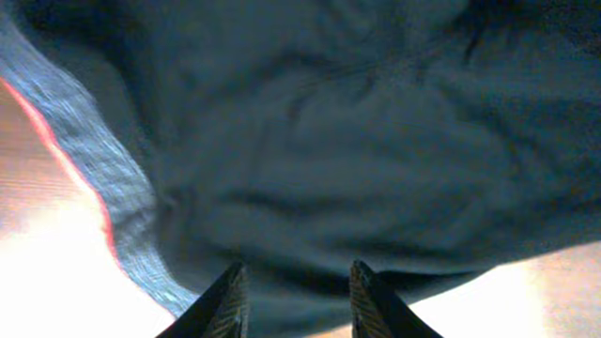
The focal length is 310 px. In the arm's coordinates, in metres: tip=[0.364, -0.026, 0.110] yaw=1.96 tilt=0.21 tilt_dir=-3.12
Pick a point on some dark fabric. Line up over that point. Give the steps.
Dark fabric: at (357, 161)
Spot straight below the gripper: (287, 175)
Gap right in the image ≈ 0.047 m
Gap up in the image ≈ 0.010 m
Image right, in the arm's axes = (cos(yaw), sin(yaw)) = (cos(1.96), sin(1.96)) = (-0.379, 0.925)
Image up, in the arm's axes = (-sin(yaw), cos(yaw)) = (-0.925, -0.379)
Move = gap right · image right + gap up · image up = 0.047 · (-0.379, 0.925) + 0.010 · (-0.925, -0.379) = (-0.027, 0.040) m
New position = tip + move = (0.364, -0.026) + (-0.027, 0.040) = (0.337, 0.014) m
Length of the move = √((-0.027)² + 0.040²) = 0.048 m
Lined up already (within 0.02 m)? 0.048 ≥ 0.02, so no
